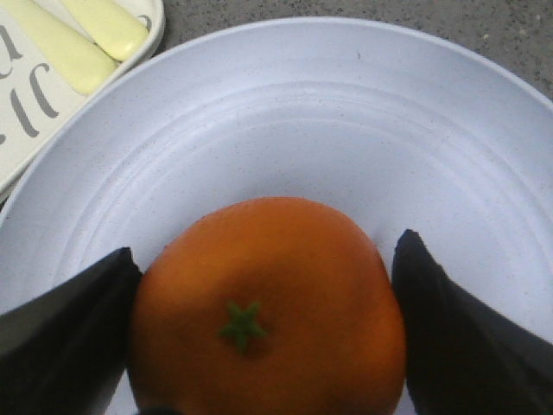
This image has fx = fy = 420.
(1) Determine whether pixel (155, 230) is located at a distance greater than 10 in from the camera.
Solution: no
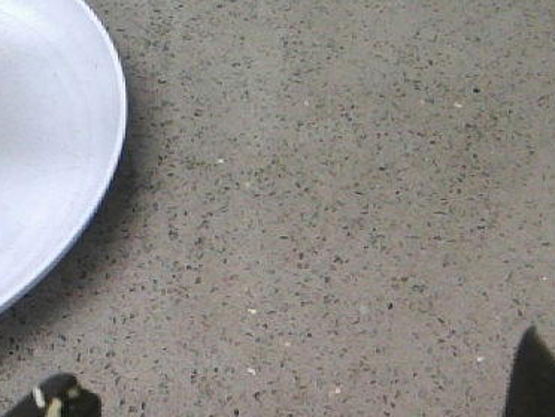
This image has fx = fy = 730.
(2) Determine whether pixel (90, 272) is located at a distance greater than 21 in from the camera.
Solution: no
